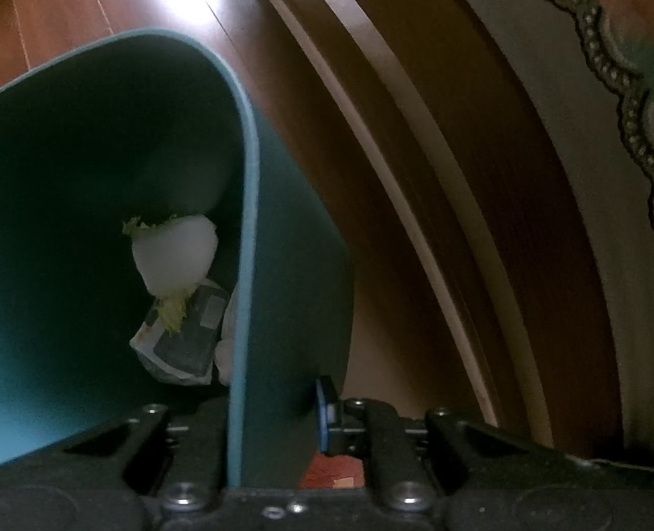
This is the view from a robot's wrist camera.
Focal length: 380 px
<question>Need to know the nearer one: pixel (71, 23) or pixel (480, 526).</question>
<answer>pixel (480, 526)</answer>
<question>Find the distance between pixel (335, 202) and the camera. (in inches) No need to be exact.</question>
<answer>16</answer>
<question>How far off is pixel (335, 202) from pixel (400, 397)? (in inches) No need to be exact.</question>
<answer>9</answer>
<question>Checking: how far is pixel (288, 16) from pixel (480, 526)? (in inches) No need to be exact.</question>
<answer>20</answer>
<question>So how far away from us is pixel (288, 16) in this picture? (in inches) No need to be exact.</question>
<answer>16</answer>
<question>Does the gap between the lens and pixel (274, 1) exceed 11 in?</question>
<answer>yes</answer>
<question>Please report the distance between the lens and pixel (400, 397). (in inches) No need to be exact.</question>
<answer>17</answer>
